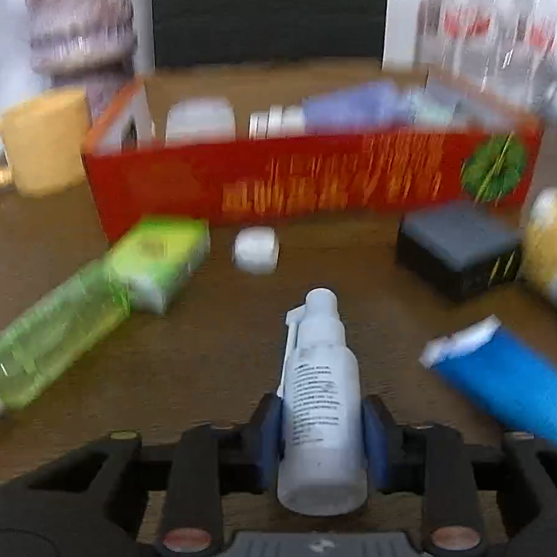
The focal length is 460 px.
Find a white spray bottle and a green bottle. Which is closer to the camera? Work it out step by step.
White spray bottle: at (319, 401), depth ≈ 13.1 cm
Green bottle: at (45, 333), depth ≈ 19.1 cm
Comparison: 13.1 < 19.1
Closer to the camera: white spray bottle
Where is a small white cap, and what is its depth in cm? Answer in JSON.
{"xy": [256, 249], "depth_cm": 27.5}
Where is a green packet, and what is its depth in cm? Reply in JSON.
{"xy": [159, 259], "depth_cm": 24.7}
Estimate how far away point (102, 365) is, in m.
0.21
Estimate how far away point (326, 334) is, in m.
0.16
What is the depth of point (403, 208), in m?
0.33
